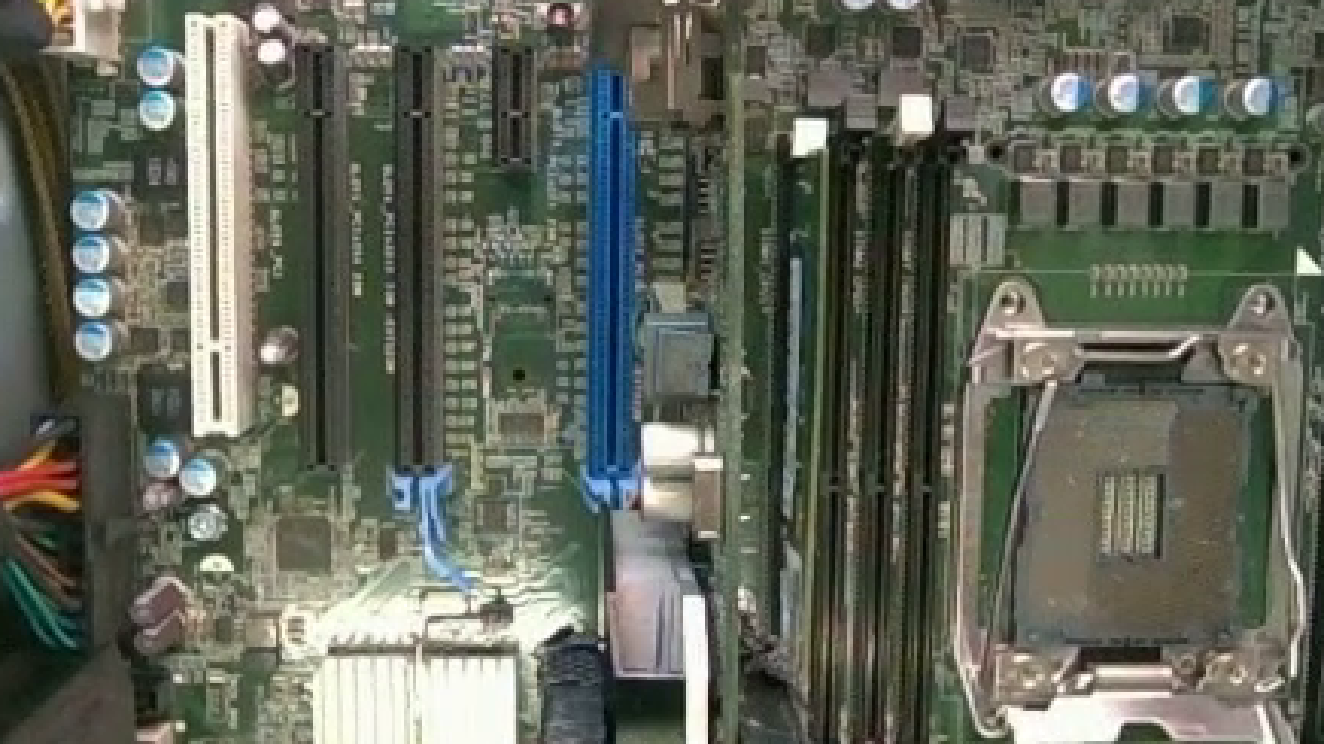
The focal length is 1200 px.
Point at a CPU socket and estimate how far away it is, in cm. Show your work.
Position in the image: (1137, 514)
Opposite edges: (1129, 329), (1129, 724)
Size in the image = 724 - 329 = 395 px
True size ≈ 8.6 cm
Distance = focal length * true size / size in the image = 1200 * 8.6 / 395 = 26.1 cm
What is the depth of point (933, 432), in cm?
25.9
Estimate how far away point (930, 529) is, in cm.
26.2
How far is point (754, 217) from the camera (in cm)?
25.7
